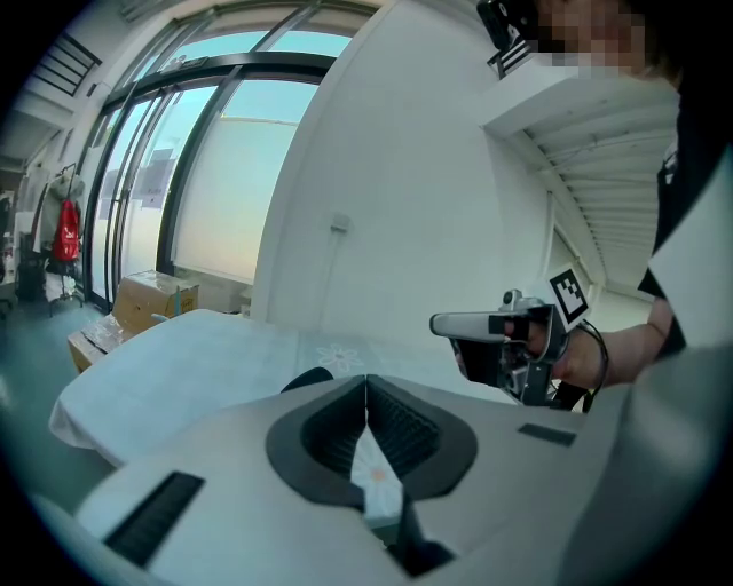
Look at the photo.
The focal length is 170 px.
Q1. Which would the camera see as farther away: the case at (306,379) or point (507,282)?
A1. point (507,282)

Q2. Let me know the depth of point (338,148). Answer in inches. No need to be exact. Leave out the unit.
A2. 30

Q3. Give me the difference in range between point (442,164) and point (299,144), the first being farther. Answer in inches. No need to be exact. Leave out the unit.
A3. 8

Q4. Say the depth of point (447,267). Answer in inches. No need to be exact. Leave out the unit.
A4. 40

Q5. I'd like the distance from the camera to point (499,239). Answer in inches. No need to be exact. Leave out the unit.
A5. 43

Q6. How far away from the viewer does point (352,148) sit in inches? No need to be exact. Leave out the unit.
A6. 31

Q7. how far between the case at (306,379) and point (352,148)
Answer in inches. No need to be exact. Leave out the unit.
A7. 42

